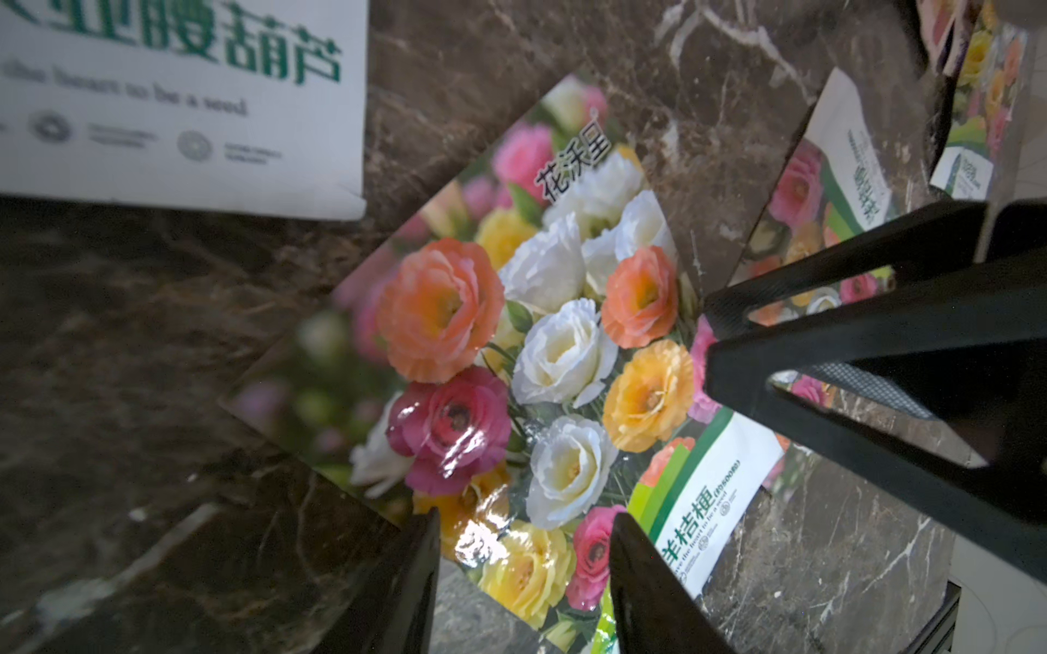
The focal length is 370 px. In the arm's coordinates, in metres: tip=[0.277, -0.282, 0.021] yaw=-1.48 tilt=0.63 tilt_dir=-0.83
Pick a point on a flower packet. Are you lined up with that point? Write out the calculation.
Flower packet: at (481, 387)
Where the gripper would land, going straight down: (496, 506)
Error right in the picture ≈ -0.005 m
Error up in the picture ≈ 0.035 m
Picture right, in the arm's axes = (cos(yaw), sin(yaw)) = (cos(-1.48), sin(-1.48)) = (0.091, -0.996)
Picture up, in the arm's axes = (-sin(yaw), cos(yaw)) = (0.996, 0.091)
Move = error right × picture right + error up × picture up = -0.005 × (0.091, -0.996) + 0.035 × (0.996, 0.091) = (0.034, 0.008) m
New position = tip + move = (0.277, -0.282) + (0.034, 0.008) = (0.311, -0.274) m
Length of the move = √(0.034² + 0.008²) = 0.035 m
Lined up (within 0.02 m)? 0.035 ≥ 0.02, so no
